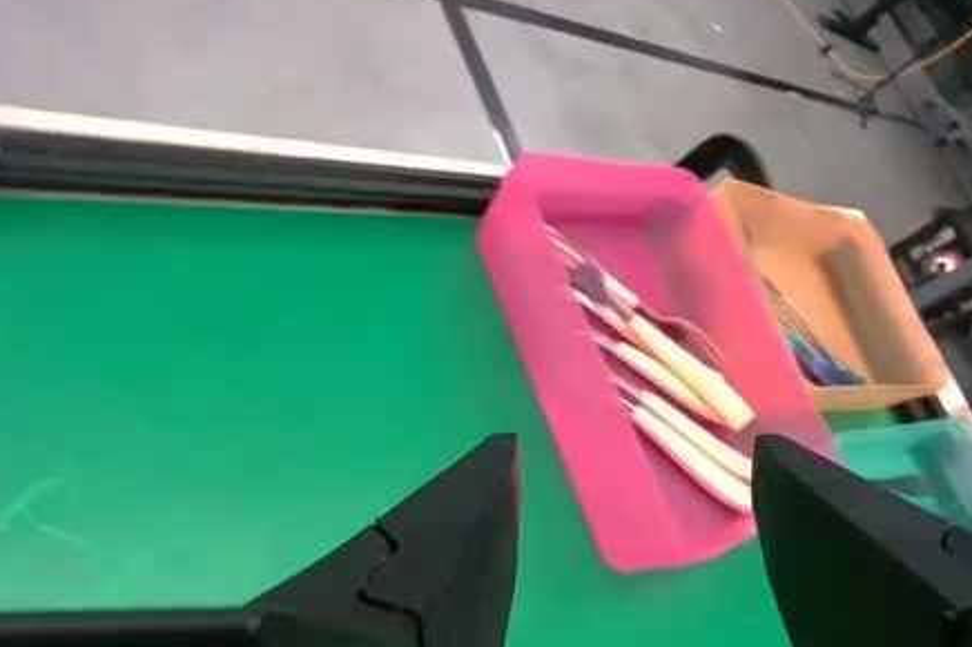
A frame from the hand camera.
Could you estimate how far the tan handle at pixel column 714, row 480 is from the fingertips of the gripper? Report lengths in centimeters. -> 39.5
